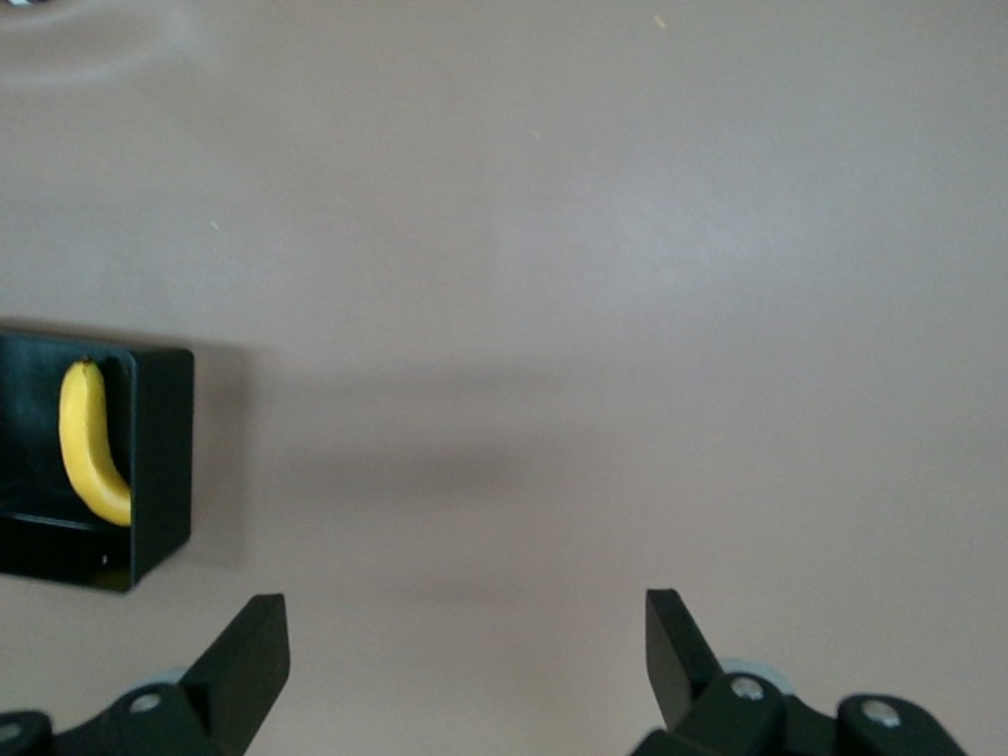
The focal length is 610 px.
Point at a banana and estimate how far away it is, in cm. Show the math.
Location: (92, 473)
Endpoints: (70, 367), (107, 520)
Apparent size = sqrt((107 - 70)^2 + (520 - 367)^2) = 157 px
Real size ≈ 16.4 cm
Distance = focal length * real size / apparent size = 610 * 16.4 / 157 = 63.7 cm
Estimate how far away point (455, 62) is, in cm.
57.3
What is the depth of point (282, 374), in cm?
64.1
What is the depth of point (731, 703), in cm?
10.0
